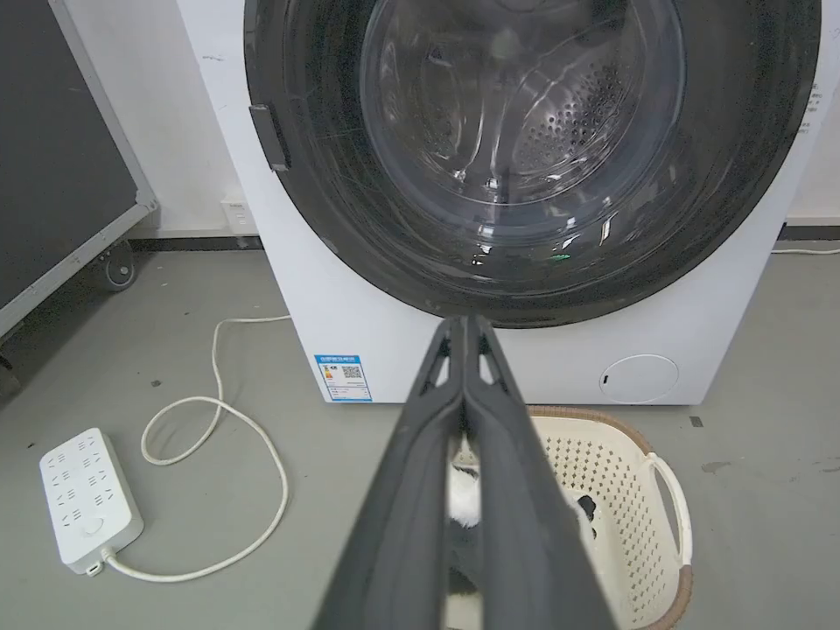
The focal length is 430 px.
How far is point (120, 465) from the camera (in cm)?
67.0
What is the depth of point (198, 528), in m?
0.59
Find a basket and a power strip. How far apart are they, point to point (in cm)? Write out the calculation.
Basket: at (605, 462), depth ≈ 52.9 cm
Power strip: at (96, 519), depth ≈ 57.0 cm
Difference across the image ≈ 69.6 cm
Depth difference = 57.0 - 52.9 = 4.1 cm
Total distance = √(difference across the image² + depth difference²) = √(69.6² + 4.1²) = 69.7 cm
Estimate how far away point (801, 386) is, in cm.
72.8
